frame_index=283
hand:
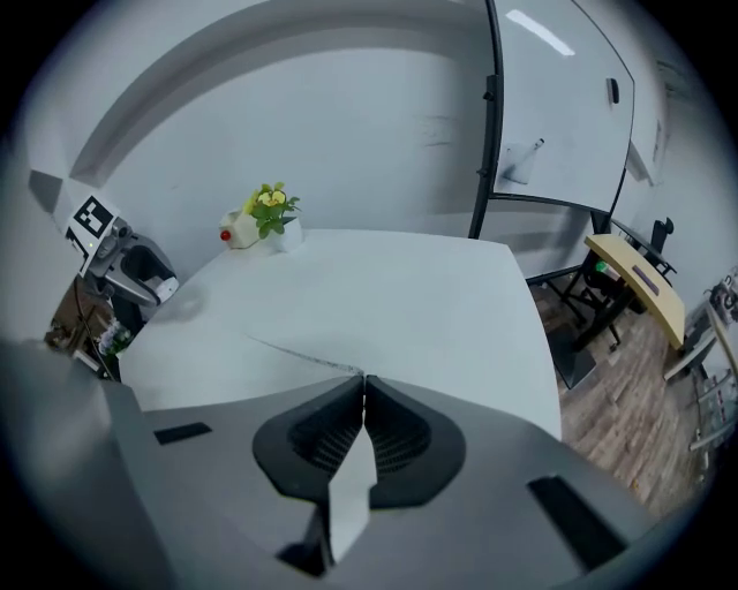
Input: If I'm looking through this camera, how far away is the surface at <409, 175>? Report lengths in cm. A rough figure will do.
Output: 62 cm
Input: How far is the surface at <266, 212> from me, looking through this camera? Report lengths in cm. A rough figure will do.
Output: 31 cm
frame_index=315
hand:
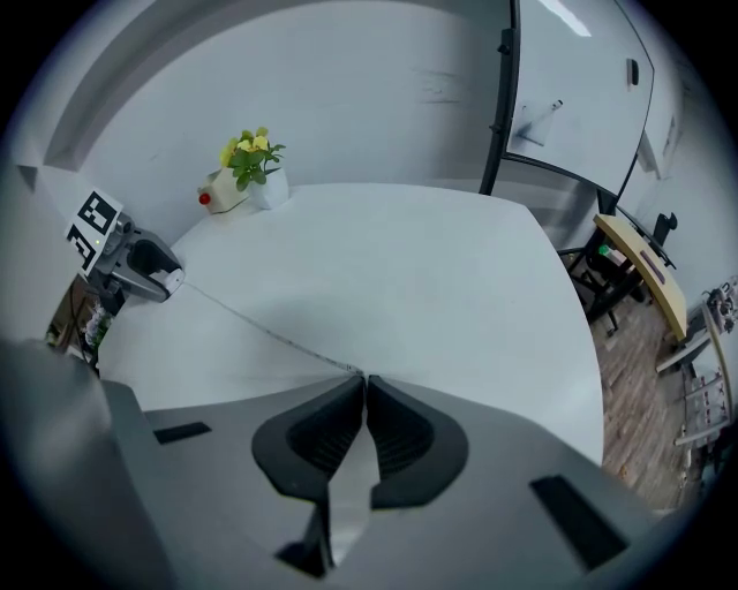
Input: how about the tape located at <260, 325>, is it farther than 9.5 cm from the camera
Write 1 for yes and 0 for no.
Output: 1
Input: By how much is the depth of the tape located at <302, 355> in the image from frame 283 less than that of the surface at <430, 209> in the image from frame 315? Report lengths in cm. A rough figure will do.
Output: 5 cm
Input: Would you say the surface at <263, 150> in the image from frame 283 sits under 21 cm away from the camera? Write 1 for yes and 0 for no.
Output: 0
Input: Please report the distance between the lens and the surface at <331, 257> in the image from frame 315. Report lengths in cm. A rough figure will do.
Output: 19 cm
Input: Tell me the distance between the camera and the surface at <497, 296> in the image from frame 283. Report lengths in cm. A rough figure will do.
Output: 23 cm
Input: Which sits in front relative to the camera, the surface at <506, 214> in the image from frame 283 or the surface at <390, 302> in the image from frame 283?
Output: the surface at <390, 302> in the image from frame 283
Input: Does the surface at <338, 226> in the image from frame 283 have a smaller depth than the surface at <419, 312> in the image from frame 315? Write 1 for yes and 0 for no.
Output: 0
